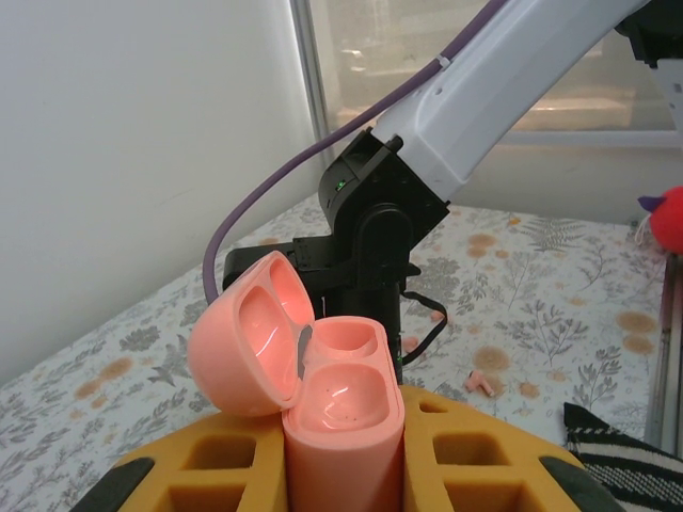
What's the camera's distance to pixel (507, 99)?
24.6 cm.

How much distance separates the camera from the black-and-white striped sock near (624, 453)?
34.2 cm.

dist the black-and-white striped sock near (624, 453) to the salmon-pink charging case near (339, 398)?
37.7 cm.

How far back from the salmon-pink charging case near (339, 398) is pixel (233, 127) along the optical axis?
76.9 cm.

Which is closer: pixel (334, 166), pixel (282, 450)?
Pixel (282, 450).

What is the distance between the camera and pixel (238, 111)?
85.2 cm.

